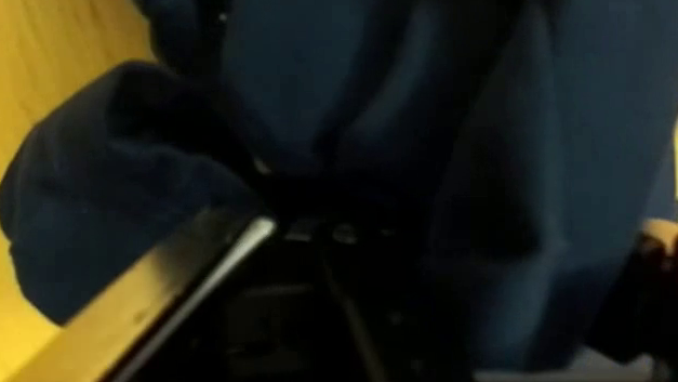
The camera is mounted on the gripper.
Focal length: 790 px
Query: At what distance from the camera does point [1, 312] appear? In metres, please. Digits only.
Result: 0.359
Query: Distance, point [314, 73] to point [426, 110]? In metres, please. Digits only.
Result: 0.019
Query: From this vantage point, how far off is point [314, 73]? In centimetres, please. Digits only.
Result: 12.9
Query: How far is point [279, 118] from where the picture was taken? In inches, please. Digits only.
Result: 5.2
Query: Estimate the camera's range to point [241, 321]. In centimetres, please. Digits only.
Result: 11.6
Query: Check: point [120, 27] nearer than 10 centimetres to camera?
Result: no
